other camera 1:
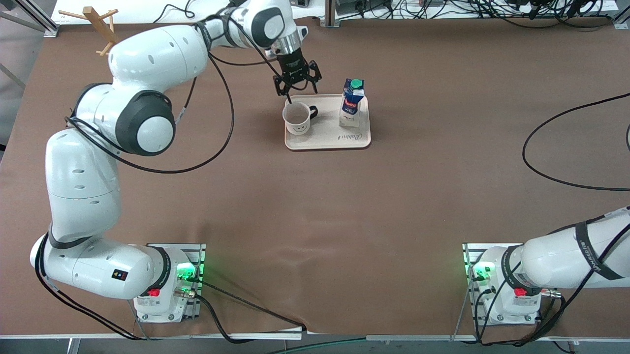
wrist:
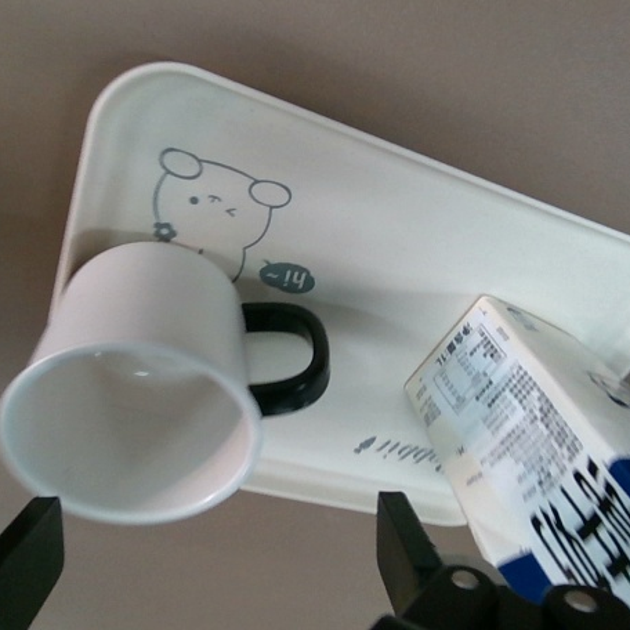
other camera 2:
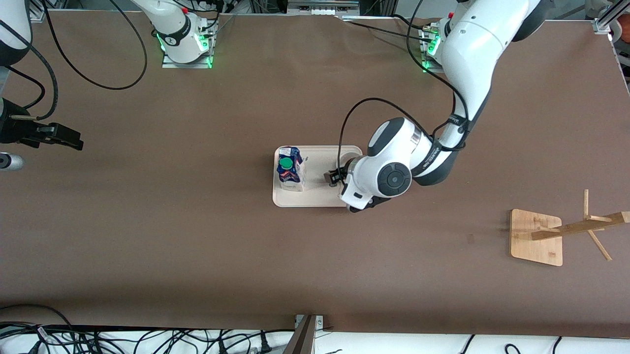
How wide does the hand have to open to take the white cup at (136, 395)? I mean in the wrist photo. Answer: Approximately 0.091m.
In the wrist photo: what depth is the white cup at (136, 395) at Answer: 0.277m from the camera.
